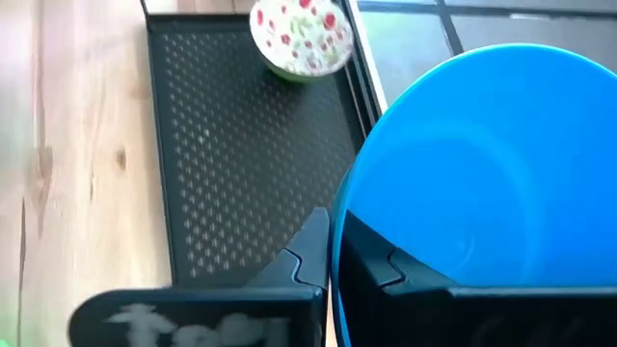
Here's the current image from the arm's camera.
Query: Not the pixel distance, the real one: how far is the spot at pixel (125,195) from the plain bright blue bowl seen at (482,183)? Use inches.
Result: 12.2 inches
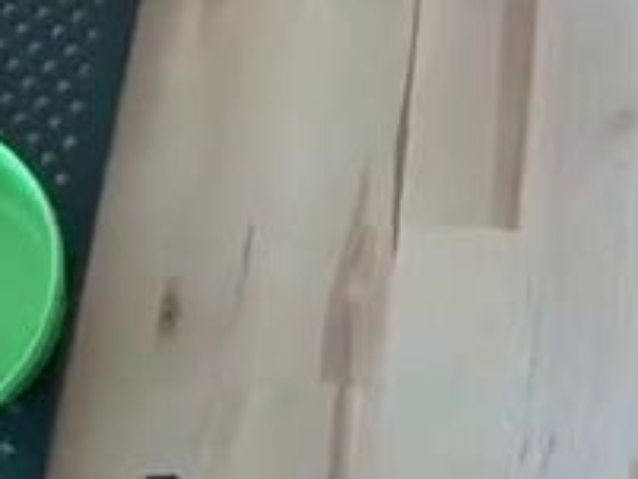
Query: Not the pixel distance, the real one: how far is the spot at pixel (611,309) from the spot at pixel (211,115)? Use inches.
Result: 6.6 inches
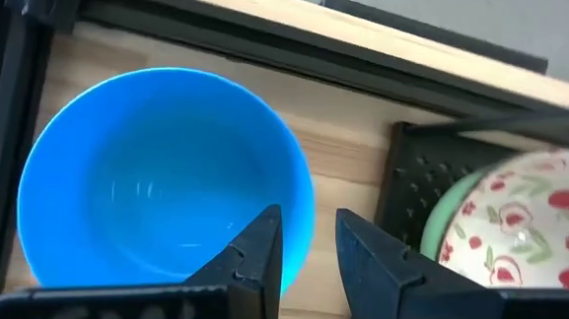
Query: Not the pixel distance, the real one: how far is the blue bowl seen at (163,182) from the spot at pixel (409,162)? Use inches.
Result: 5.5 inches
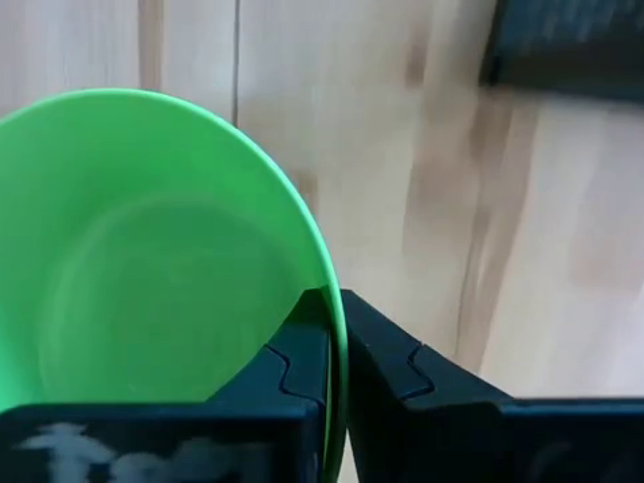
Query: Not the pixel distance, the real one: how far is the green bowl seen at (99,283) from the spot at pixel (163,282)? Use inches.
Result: 0.8 inches
